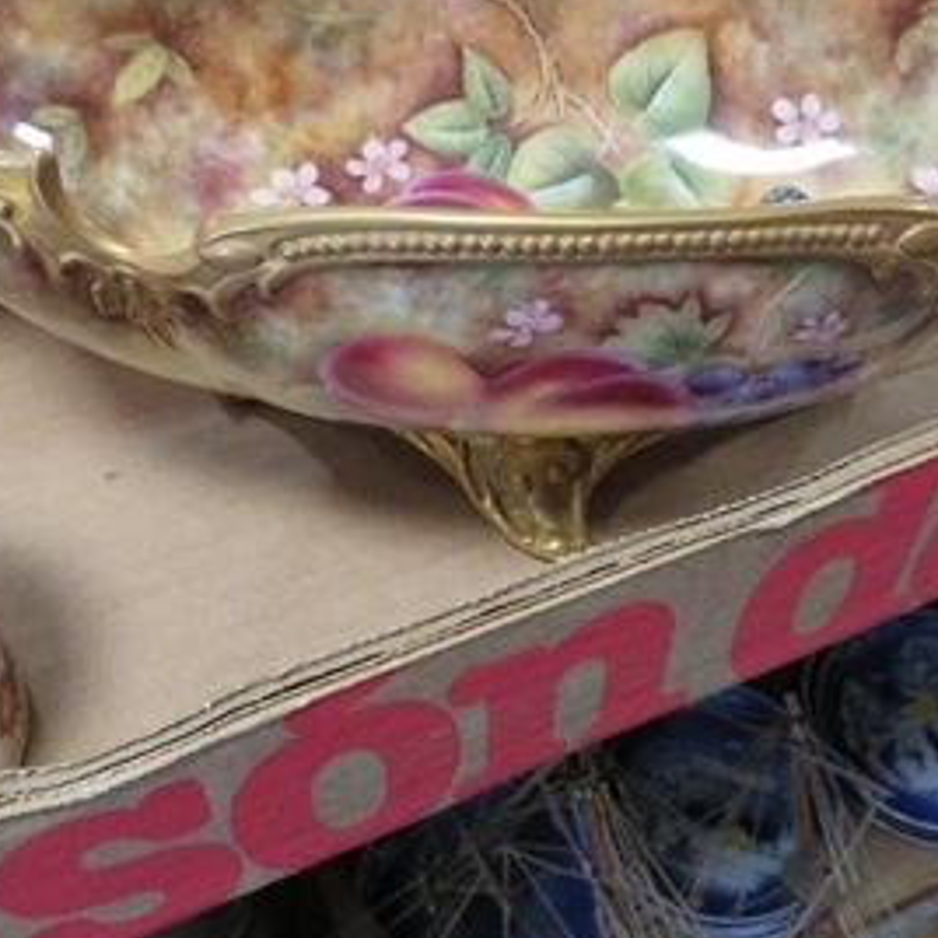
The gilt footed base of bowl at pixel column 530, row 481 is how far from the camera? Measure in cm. 54.4
